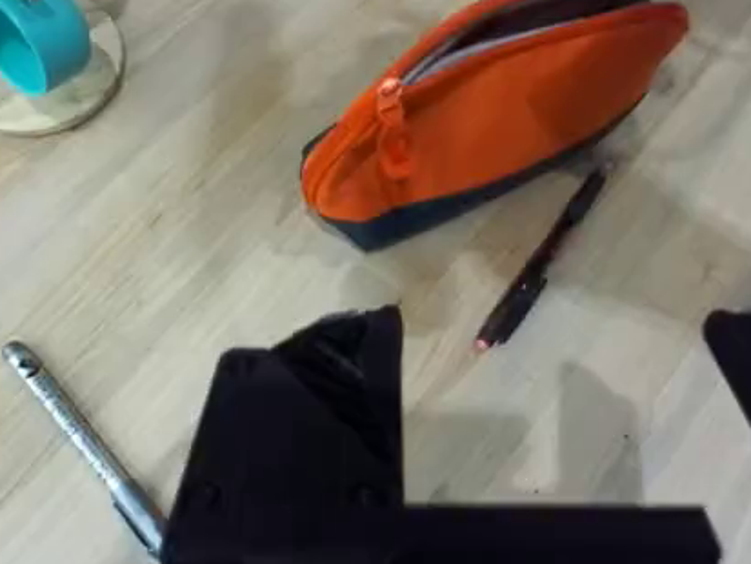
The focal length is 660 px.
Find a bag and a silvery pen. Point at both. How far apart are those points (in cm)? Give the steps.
Bag: pixel (500, 95), depth: about 33.0 cm
Silvery pen: pixel (82, 441), depth: about 33.7 cm
Offset in the image plane: about 27.4 cm
Depth offset = 33.7 - 33.0 = 0.7 cm
Straight-line distance = sqrt(offset in the image plane^2 + depth offset^2) = sqrt(27.4^2 + 0.7^2) = 27.4 cm
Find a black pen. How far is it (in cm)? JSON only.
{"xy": [542, 266], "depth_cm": 38.3}
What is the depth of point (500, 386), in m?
0.366
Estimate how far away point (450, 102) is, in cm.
32.1
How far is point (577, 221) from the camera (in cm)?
39.0
